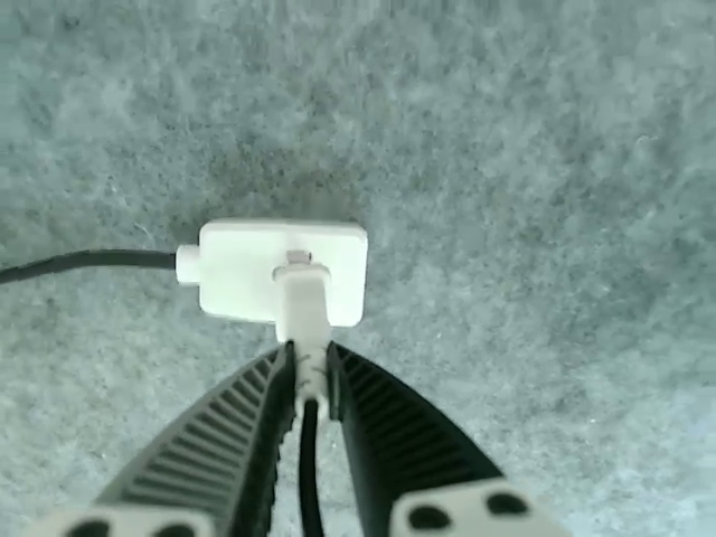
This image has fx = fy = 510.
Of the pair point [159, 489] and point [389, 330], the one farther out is point [389, 330].
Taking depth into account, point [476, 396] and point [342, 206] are 95 mm apart.
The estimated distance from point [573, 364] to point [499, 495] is 145 mm.
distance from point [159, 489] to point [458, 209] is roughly 127 mm
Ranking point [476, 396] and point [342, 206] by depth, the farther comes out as point [476, 396].
